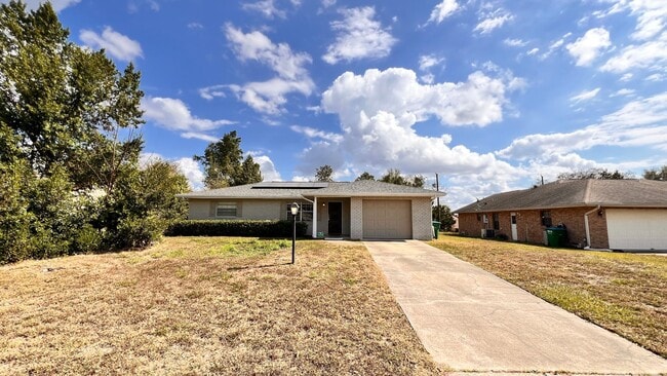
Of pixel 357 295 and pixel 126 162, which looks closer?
pixel 357 295

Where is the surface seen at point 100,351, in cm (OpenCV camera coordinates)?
(-273, 191, 306)

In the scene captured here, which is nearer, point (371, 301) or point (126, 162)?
point (371, 301)

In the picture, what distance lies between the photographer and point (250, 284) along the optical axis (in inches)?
228

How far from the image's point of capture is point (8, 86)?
1419 centimetres

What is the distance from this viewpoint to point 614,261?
29.4ft

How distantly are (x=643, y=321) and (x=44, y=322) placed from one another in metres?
9.07

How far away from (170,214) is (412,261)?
10948 mm

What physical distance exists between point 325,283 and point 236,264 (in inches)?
125

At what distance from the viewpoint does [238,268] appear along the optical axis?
282 inches

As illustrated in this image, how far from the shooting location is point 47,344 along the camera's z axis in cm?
321

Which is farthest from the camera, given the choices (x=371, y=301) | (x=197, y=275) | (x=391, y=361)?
(x=197, y=275)

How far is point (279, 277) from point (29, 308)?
425 cm

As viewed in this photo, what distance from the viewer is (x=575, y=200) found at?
47.1 feet

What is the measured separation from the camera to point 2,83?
14.1m

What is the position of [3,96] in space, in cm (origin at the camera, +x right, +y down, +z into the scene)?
(-1781, -496, 1412)

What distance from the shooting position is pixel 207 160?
3825cm

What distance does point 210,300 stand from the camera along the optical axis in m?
4.79

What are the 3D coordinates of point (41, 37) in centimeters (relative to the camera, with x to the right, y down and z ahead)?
(-1805, -930, 1617)

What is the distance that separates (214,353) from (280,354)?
76cm

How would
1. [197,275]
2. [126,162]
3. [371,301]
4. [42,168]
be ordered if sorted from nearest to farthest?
[371,301], [197,275], [42,168], [126,162]

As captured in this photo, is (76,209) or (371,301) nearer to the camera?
(371,301)

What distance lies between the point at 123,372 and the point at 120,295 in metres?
3.13
